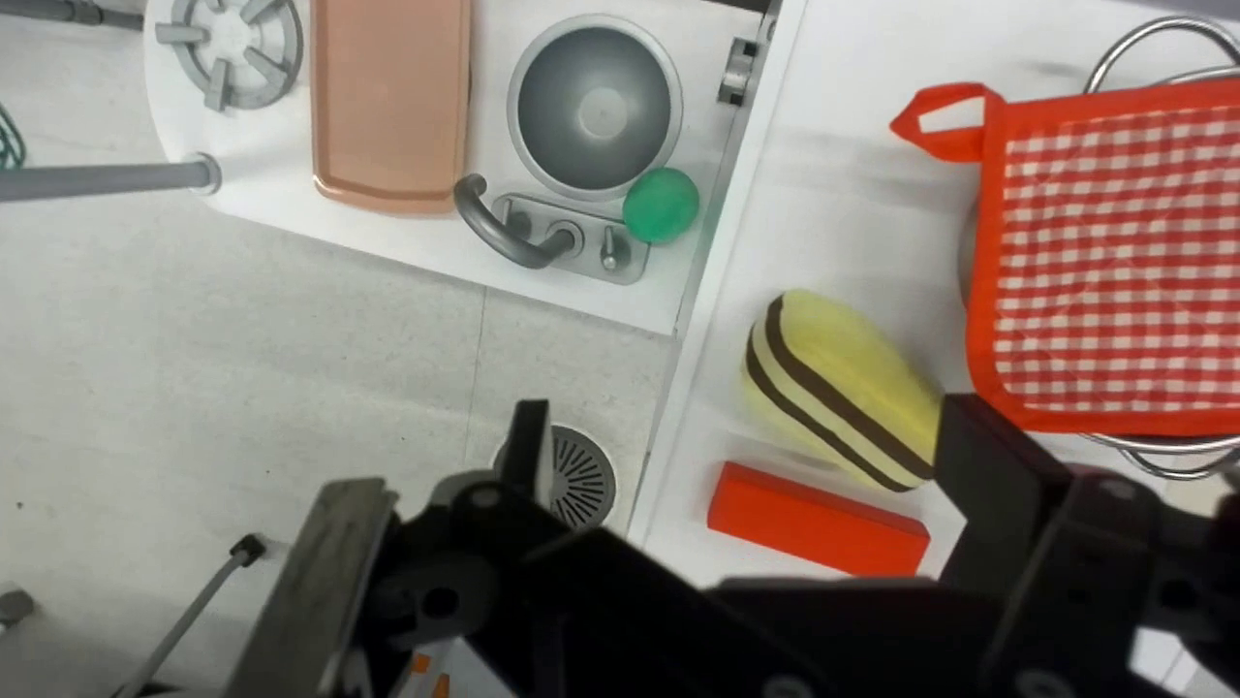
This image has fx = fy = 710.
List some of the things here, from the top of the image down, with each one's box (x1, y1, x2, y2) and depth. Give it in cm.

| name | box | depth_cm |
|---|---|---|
| red checkered pot holder | [892, 80, 1240, 436] | 22.8 |
| green ball | [623, 168, 700, 244] | 62.6 |
| yellow striped plush toy | [742, 290, 942, 492] | 25.6 |
| red rectangular block | [707, 462, 930, 577] | 32.1 |

